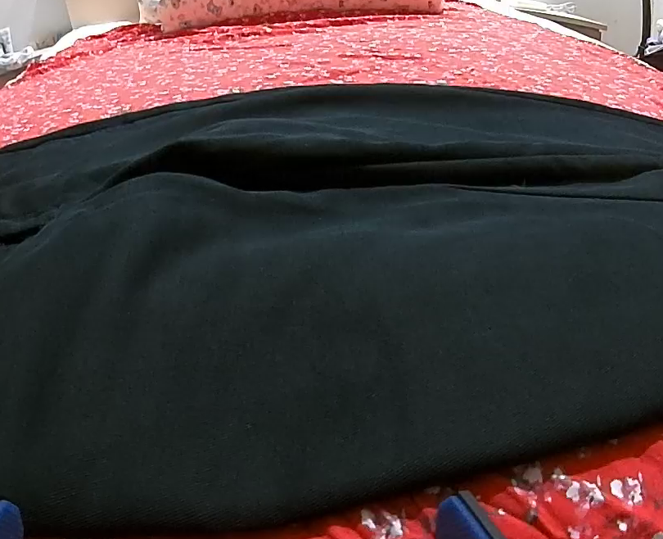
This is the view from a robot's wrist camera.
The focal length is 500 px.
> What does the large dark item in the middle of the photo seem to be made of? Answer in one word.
Fabric
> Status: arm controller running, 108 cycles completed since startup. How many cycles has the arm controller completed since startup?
The arm controller has completed 108 cycles since startup.
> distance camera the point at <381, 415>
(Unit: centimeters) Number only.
13.0
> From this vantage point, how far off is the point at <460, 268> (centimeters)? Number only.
17.8
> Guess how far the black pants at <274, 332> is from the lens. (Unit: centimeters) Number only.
15.3
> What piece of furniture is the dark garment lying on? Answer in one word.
Bed
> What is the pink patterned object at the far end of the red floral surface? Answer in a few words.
A pillow
